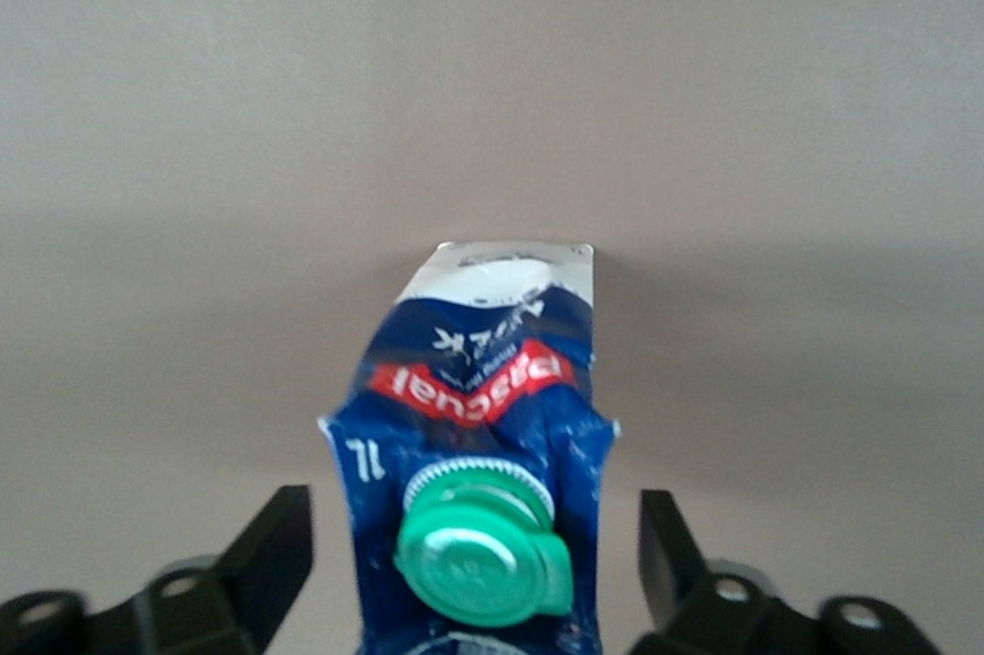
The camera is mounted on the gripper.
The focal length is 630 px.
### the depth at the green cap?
about 4.4 inches

